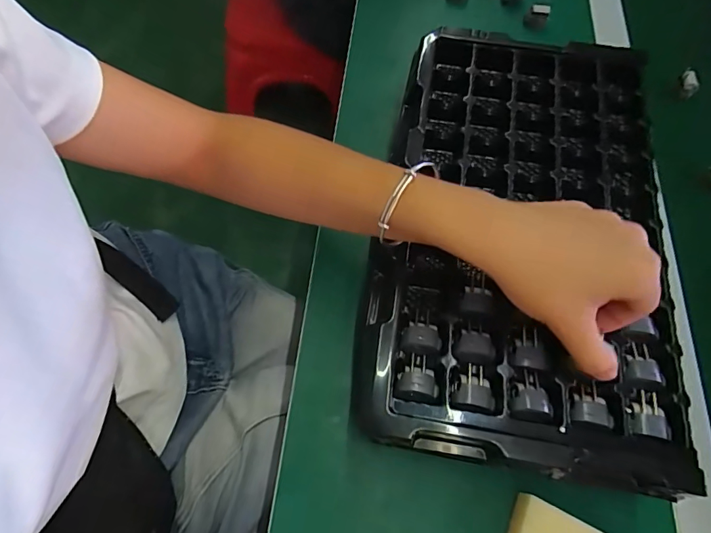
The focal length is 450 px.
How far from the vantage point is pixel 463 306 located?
1.074ft

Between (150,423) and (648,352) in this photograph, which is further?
(150,423)

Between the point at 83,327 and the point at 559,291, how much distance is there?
28.8 cm

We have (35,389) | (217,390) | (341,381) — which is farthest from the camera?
(217,390)

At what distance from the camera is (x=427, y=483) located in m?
0.342

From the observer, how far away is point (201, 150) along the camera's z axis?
1.069 feet

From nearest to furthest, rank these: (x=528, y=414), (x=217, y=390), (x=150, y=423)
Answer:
(x=528, y=414), (x=150, y=423), (x=217, y=390)

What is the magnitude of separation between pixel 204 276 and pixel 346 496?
0.293 m

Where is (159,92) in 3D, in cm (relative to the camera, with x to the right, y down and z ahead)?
(-14.1, -12.5, 31.2)

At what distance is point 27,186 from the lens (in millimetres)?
233

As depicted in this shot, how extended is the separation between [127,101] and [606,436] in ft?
1.271

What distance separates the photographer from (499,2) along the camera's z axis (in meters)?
0.563

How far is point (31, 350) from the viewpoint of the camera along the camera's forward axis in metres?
0.237

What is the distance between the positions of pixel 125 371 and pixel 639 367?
400mm

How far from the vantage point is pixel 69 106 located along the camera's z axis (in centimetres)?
24.7

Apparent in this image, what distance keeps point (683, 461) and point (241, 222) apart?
38.02 inches

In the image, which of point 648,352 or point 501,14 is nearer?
point 648,352

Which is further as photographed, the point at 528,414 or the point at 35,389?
the point at 528,414

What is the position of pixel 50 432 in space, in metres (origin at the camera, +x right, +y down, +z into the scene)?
(-0.173, 0.094, 0.252)

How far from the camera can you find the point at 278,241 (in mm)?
1084

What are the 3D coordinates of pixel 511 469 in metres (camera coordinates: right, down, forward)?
(0.119, 0.155, 0.353)

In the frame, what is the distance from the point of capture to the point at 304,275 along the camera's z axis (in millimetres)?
1088

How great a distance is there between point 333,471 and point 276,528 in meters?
0.055
